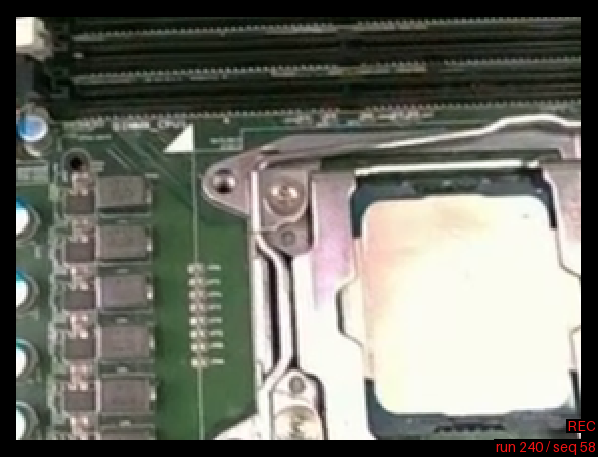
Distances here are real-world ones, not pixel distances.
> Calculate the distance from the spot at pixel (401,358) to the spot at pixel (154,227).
~5.7 cm
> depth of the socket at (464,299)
~17.8 cm
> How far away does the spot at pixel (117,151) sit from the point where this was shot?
~18.6 cm
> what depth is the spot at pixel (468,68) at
~19.5 cm
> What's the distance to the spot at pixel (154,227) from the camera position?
~18.3 cm
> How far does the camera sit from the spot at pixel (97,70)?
~18.7 cm
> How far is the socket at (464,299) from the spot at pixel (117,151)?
~7.9 cm
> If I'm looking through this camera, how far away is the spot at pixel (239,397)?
~17.8 cm
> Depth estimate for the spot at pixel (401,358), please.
~17.5 cm
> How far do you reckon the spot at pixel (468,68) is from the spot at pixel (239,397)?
~8.7 cm
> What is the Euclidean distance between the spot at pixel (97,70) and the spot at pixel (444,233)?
~8.2 cm
